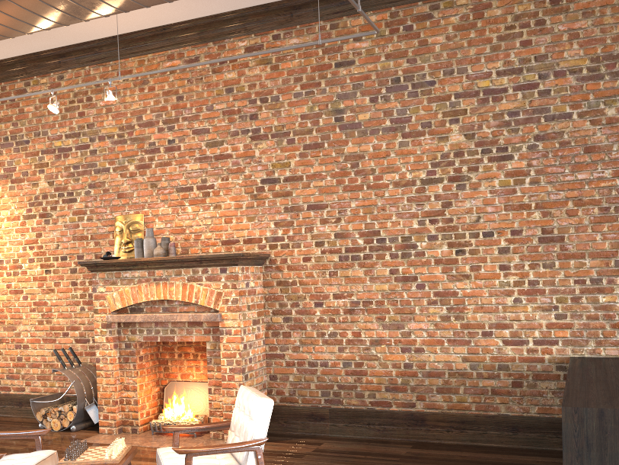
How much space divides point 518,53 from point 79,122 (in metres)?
4.97

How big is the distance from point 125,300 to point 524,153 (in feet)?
14.0

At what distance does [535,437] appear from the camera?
237 inches

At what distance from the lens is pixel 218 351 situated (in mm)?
6805

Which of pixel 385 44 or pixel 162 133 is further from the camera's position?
pixel 162 133

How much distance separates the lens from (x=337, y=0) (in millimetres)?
6874

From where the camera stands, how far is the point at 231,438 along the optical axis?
479 centimetres

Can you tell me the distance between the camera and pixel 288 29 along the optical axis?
23.5 feet

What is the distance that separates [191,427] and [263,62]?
402 centimetres

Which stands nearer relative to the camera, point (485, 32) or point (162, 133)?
point (485, 32)

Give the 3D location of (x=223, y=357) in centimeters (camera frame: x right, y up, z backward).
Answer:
(-86, -124, -667)

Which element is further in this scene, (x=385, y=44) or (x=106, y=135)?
(x=106, y=135)

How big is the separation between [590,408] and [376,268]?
3.14 m

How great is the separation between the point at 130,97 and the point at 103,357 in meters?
2.95

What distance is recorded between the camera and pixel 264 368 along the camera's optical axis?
7050 millimetres

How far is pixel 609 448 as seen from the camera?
3701 mm

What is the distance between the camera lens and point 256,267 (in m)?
7.02

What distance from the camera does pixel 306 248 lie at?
698 centimetres

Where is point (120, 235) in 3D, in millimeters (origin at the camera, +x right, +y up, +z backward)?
(-2169, -34, -7773)

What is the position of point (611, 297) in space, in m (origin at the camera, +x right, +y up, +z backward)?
(2.62, -0.57, -5.87)

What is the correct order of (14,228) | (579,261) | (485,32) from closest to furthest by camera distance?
(579,261) < (485,32) < (14,228)

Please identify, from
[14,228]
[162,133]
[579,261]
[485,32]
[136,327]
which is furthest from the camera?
[14,228]

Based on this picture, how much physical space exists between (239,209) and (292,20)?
198 centimetres
